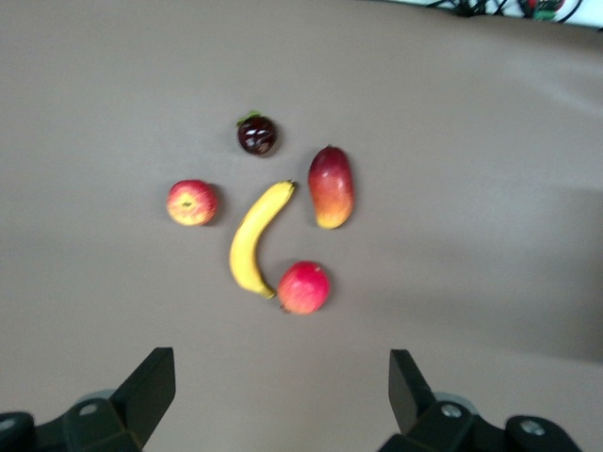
Ignoring sideways offset, the red apple located at (191, 198) is ahead of the fingertips along the tool axis by 380mm.
The separation between the fingertips and the banana located at (268, 204) measures 408mm.
With the gripper as reference, the red apple located at (191, 198) sits to the left.
Looking through the wrist camera, the vertical separation between the gripper's forward line and the red apple located at (191, 198) is 76mm up.
